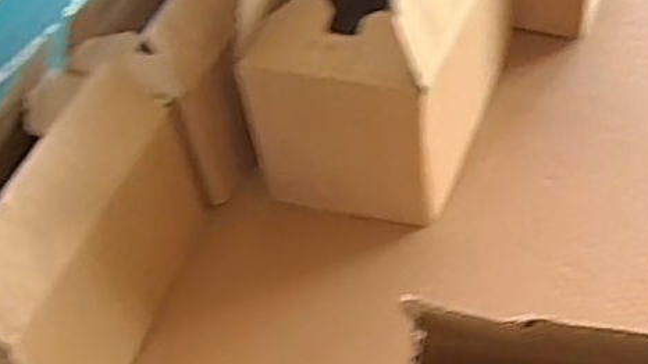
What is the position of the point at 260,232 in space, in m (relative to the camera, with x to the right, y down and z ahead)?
(-0.049, 0.040, 0.669)

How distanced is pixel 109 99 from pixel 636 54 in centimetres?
45.9

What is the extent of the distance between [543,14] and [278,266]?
31.9 centimetres

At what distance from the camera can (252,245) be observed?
2.173 feet

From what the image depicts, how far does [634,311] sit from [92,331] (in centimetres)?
37.1

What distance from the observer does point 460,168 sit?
0.661 m

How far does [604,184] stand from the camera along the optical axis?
0.640 metres

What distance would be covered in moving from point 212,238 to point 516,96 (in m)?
0.285

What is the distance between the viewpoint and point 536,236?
2.046 feet

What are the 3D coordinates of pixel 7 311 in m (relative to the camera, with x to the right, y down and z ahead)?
(-0.172, 0.071, 0.470)

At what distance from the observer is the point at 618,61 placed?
2.336ft

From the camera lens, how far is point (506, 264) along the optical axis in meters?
0.612

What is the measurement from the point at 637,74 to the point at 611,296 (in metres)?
0.226

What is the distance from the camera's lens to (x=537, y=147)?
2.194ft

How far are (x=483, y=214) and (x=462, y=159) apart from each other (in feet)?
0.164

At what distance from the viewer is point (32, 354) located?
482mm

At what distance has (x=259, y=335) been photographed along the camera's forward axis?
0.618 m

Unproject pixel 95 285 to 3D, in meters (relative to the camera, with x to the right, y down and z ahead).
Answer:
(-0.143, 0.065, 0.538)
